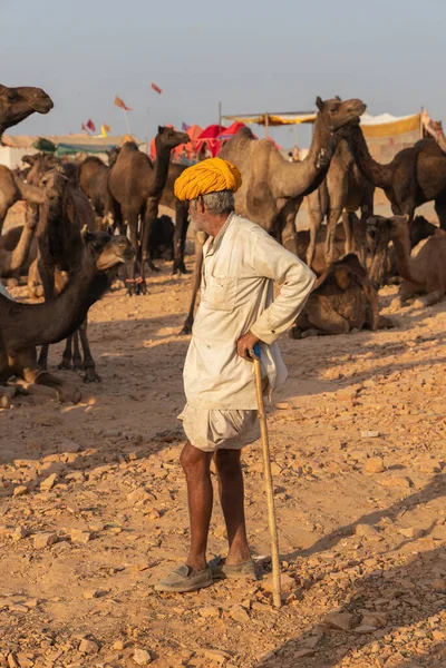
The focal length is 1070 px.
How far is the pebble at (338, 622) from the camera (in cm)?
445.7
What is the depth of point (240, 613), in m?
4.578
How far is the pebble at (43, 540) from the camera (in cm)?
553.9
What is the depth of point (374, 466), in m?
6.879
